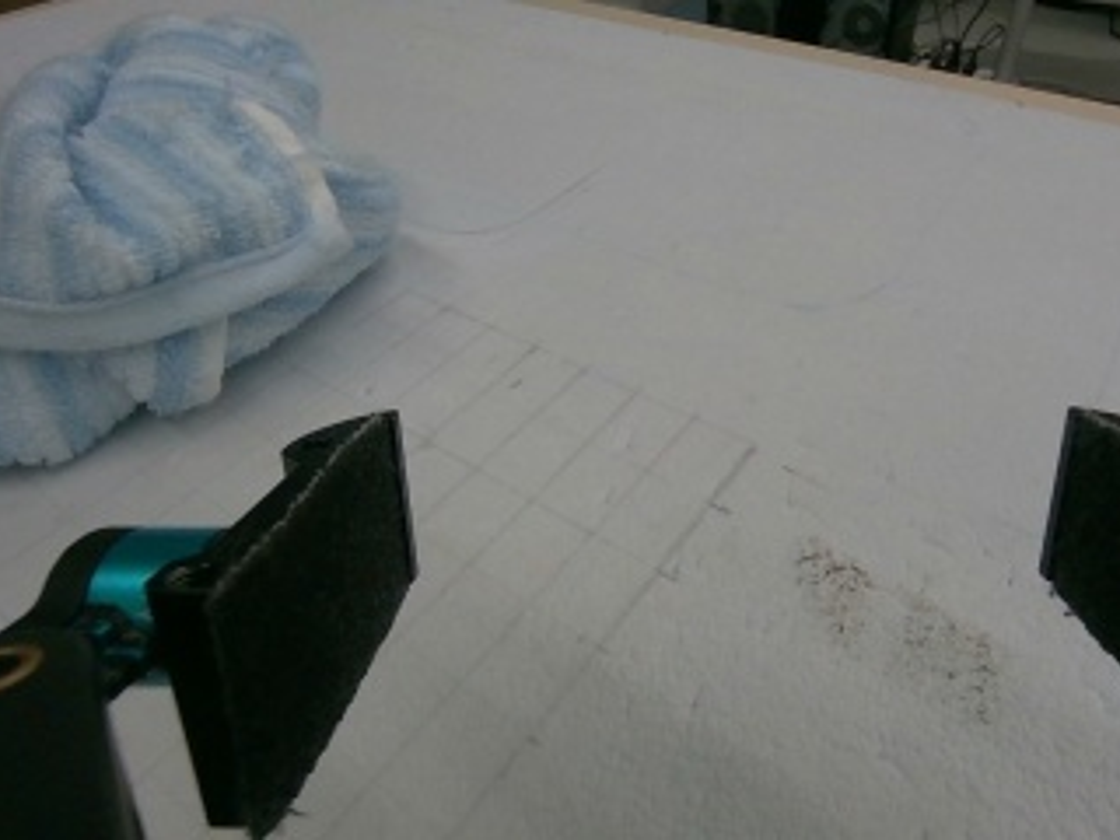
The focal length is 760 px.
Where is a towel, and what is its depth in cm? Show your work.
Pixel: (117, 225)
Endpoints: (7, 100), (203, 403)
Span in the image = √((203 - 7)² + (403 - 100)²) = 361 px
Actual span ≈ 9.5 cm
Distance from the camera = focal length · actual span / span in the image = 760 · 9.5 / 361 = 20.0 cm
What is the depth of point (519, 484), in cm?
20.0
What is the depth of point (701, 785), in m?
0.14
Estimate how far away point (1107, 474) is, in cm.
8.4
